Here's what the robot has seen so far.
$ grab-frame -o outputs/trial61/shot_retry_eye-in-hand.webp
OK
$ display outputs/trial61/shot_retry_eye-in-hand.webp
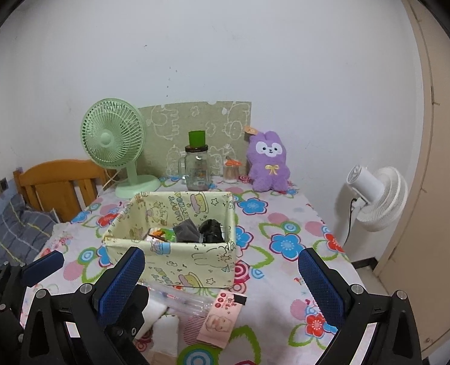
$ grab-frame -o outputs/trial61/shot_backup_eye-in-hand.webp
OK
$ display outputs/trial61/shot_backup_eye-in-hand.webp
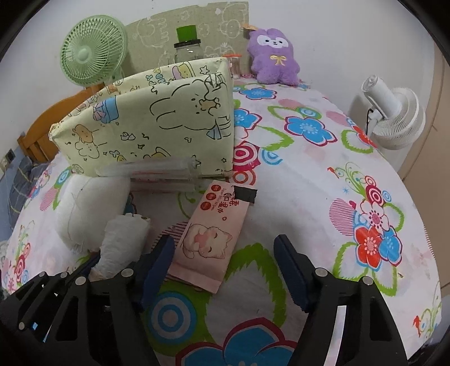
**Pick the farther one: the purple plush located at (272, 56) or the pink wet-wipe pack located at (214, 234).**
The purple plush.

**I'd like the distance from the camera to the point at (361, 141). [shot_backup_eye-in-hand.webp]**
About 198 millimetres.

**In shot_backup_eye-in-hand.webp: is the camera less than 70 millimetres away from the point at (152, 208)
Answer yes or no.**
No.

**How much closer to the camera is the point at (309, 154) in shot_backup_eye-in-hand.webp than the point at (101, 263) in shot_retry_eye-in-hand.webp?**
100 millimetres.

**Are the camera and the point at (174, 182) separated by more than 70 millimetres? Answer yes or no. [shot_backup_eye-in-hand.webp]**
Yes.

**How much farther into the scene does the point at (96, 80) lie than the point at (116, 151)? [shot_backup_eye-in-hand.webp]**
About 157 millimetres.

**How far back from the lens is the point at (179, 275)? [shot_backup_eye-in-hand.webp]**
About 108 millimetres.

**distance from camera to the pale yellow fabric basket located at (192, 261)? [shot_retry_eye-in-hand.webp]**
About 228 millimetres.

